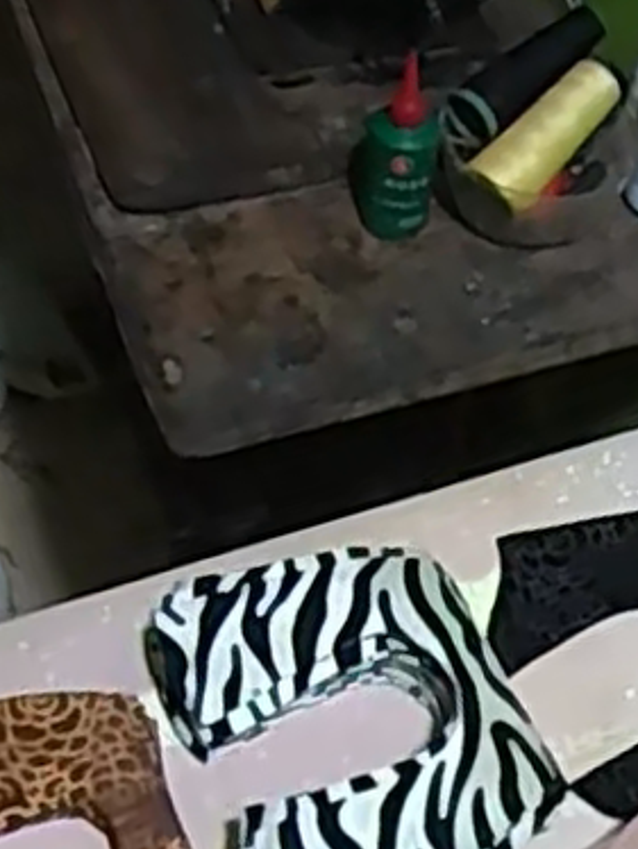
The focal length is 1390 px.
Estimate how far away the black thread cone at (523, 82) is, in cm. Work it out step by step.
Opposite edges: (447, 138), (596, 13)
Actual size ≈ 12.0 cm
Size in pixels = √((596 − 447)² + (138 − 13)²) = 194 px
Distance from the camera = focal length × actual size ÷ size in pixels = 1390 × 12.0 ÷ 194 = 86.0 cm
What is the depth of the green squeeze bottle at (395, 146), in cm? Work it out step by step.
Opposite edges: (413, 51), (384, 241)
Actual size ≈ 11.4 cm
Size in pixels = √((413 − 384)² + (241 − 51)²) = 192 px
Distance from the camera = focal length × actual size ÷ size in pixels = 1390 × 11.4 ÷ 192 = 82.5 cm
